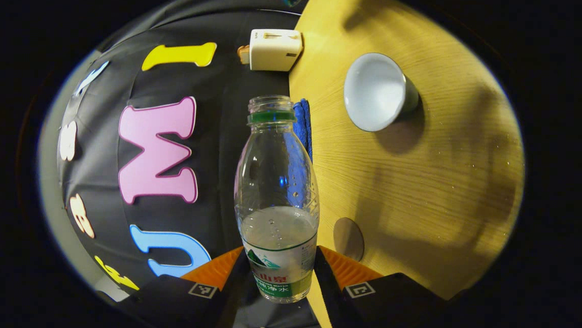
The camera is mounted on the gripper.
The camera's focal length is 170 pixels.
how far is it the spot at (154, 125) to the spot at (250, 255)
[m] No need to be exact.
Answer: 0.50 m
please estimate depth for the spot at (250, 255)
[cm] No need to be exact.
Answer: 10 cm
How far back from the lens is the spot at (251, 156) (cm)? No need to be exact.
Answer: 9 cm
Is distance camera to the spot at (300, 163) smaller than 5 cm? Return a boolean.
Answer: False
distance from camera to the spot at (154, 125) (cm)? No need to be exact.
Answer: 35 cm
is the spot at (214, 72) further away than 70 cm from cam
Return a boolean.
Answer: False
